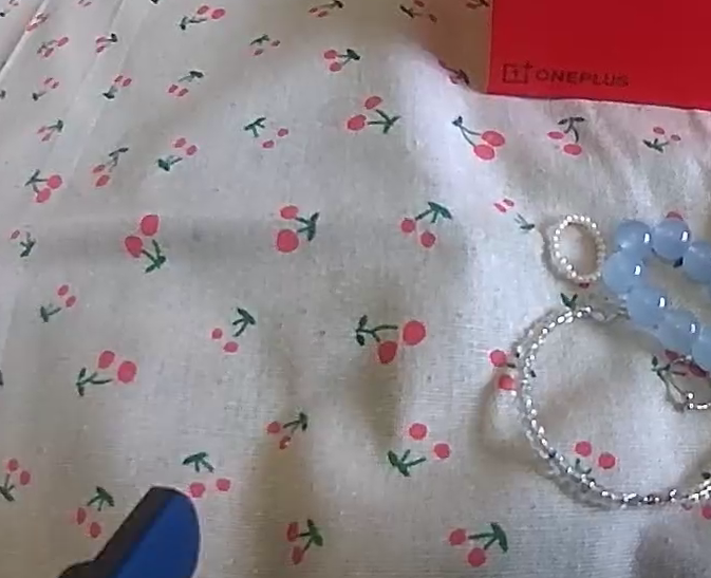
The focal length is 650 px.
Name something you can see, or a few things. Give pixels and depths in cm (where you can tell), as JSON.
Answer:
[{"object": "clear bead bracelet", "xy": [631, 416]}, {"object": "open red box", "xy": [705, 54], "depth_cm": 17.1}]

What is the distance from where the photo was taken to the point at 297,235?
18.0 cm

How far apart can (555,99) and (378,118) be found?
0.059 metres

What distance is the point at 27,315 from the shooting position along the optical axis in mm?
185

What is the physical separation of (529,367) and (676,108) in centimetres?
10.9

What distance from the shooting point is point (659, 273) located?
166 mm

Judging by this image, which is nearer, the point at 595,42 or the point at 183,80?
the point at 595,42

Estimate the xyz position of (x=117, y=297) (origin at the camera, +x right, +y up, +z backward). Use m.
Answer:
(-0.070, -0.002, -0.181)

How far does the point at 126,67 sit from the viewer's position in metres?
0.236

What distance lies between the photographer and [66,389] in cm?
17.0

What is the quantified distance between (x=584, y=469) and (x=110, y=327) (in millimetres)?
132

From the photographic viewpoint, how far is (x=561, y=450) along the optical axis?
14.3 centimetres

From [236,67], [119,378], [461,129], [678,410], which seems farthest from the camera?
[236,67]

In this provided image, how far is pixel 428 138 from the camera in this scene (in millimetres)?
190

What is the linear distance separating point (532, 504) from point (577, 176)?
0.321 feet

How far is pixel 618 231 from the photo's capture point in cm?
17.2

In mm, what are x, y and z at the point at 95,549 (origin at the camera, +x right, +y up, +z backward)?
(-68, -64, -146)

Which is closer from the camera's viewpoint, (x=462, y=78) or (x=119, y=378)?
(x=119, y=378)
